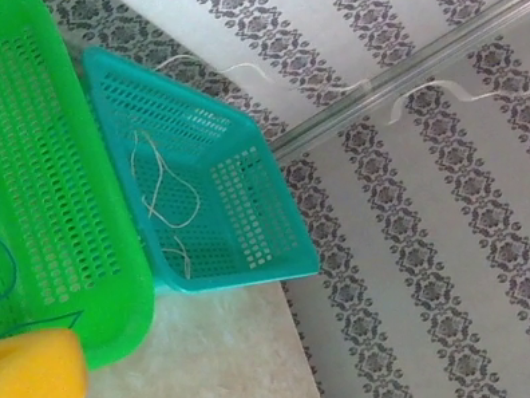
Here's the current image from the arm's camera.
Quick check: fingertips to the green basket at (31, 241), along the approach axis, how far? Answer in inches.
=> 11.5 inches
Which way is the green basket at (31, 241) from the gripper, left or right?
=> left
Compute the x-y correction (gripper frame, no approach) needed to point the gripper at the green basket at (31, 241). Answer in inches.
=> left: 10.3 inches, down: 6.9 inches
